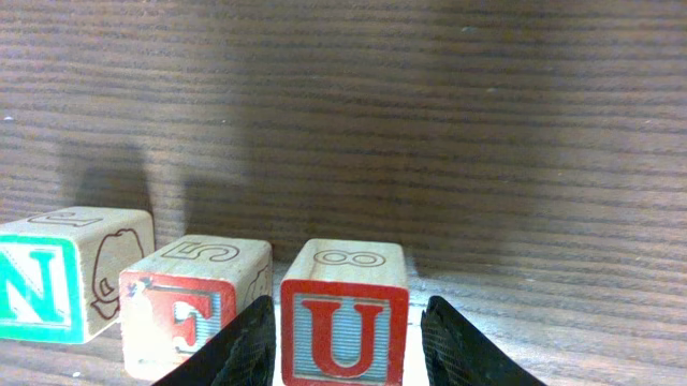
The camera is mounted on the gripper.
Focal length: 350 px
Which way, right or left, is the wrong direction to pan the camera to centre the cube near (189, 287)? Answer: Right
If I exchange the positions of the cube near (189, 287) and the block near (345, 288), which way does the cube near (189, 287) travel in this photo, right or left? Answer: Right
